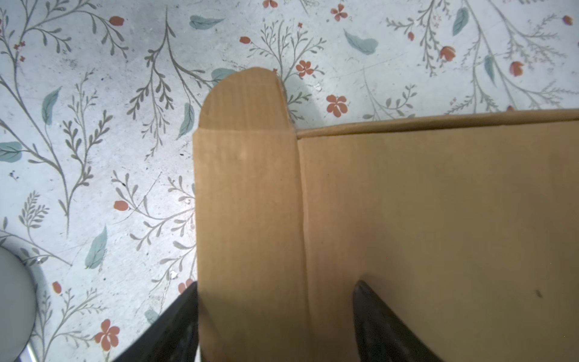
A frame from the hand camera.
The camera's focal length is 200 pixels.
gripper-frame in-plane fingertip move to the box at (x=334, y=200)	right 26mm; up 35mm
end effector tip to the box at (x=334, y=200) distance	48mm
